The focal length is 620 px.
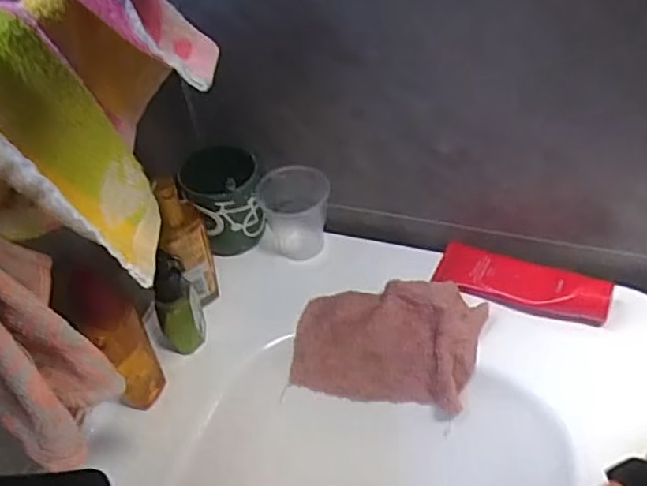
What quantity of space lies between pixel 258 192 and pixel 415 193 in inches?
6.34

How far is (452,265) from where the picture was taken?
25.75 inches

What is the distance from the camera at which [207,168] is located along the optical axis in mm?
661

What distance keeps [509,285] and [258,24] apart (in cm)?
33.4

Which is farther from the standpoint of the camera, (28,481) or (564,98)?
(564,98)

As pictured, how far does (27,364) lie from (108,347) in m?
0.15

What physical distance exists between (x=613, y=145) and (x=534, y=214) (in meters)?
0.11

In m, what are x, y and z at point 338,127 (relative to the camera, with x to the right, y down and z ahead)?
(0.015, -0.110, 0.592)

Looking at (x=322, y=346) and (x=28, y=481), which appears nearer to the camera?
(x=28, y=481)

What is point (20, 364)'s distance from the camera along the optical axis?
0.34 metres

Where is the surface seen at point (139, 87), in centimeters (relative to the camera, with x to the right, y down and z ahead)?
(-13.2, -11.1, 44.4)

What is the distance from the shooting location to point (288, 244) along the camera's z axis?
2.182 feet

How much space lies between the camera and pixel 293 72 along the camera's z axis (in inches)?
21.87

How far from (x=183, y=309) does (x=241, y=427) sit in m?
0.13

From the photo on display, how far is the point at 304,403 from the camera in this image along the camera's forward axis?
613 mm

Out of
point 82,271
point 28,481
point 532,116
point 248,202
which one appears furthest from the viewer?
point 248,202

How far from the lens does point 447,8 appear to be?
1.753ft

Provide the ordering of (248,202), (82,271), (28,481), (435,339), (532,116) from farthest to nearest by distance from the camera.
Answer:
1. (248,202)
2. (435,339)
3. (532,116)
4. (82,271)
5. (28,481)

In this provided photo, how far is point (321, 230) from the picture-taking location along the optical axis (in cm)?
66.4

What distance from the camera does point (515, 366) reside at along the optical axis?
573mm

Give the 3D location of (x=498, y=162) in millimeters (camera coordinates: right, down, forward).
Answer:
(158, -72, 563)

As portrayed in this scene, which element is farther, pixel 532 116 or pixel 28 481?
pixel 532 116

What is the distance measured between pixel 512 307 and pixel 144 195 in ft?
1.20
